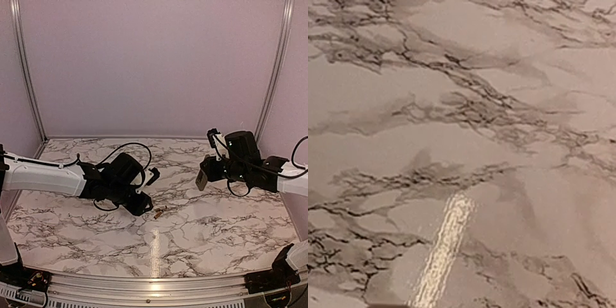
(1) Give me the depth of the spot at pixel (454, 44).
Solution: 0.360 metres
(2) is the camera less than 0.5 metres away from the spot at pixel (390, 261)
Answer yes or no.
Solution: yes
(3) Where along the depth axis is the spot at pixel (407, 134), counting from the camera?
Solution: 0.319 metres
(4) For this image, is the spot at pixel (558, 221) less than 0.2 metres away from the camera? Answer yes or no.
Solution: no
